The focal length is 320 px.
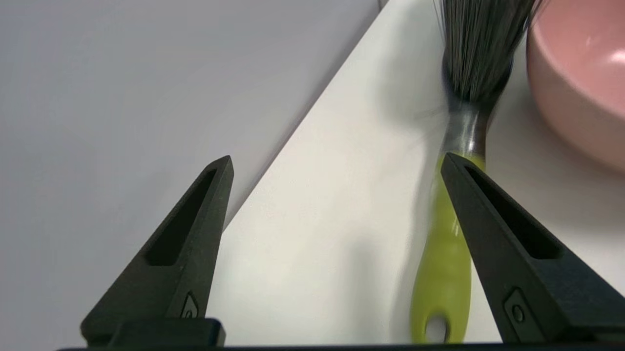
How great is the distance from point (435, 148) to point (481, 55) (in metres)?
0.067

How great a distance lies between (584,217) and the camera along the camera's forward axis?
0.606 feet

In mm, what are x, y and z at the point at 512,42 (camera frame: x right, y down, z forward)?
(120, -85, 192)

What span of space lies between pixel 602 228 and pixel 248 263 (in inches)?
8.93

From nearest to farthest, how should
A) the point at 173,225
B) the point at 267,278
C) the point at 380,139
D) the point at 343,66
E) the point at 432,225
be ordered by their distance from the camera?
the point at 173,225
the point at 432,225
the point at 267,278
the point at 380,139
the point at 343,66

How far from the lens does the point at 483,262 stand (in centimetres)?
9.5

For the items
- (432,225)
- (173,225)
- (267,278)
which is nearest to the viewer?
(173,225)

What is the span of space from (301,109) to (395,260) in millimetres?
159

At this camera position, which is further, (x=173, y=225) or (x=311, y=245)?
(x=311, y=245)

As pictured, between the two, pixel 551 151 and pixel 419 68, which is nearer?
pixel 551 151

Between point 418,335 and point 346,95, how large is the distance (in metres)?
0.197

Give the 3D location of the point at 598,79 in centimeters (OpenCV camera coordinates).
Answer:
(19.4, -6.9, 21.5)

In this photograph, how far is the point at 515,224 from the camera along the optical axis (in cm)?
8.8

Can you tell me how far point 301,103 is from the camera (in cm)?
29.0

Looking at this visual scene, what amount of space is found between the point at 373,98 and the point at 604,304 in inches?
9.00

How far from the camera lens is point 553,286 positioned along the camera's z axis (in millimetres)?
67

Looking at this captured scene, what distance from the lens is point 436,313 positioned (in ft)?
0.572

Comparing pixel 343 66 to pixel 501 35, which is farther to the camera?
pixel 343 66

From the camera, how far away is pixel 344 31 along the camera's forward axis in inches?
11.80

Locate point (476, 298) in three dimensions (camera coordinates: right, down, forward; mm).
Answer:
(94, 70, 184)

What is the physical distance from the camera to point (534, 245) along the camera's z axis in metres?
0.082

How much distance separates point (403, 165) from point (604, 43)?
0.532 feet

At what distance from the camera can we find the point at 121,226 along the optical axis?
0.759 ft
